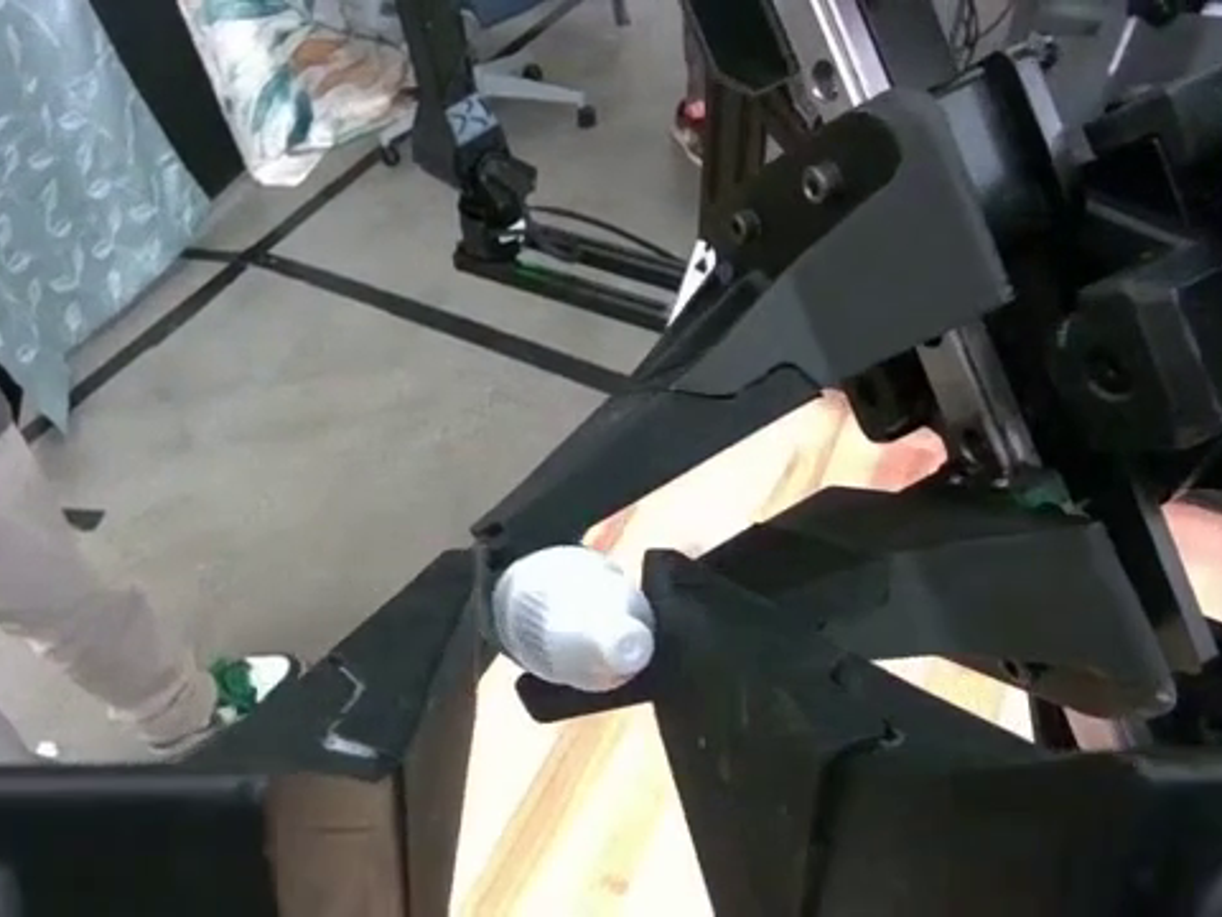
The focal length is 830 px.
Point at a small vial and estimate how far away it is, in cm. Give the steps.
Pixel: (571, 612)
Endpoints: (516, 564), (630, 677)
Apparent size = sqrt((630 - 516)^2 + (677 - 564)^2) = 161 px
Physical size ≈ 2.0 cm
Depth = focal length * physical size / apparent size = 830 * 2.0 / 161 = 10.3 cm
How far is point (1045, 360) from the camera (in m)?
0.116
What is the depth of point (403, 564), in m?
1.631
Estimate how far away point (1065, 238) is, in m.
0.111
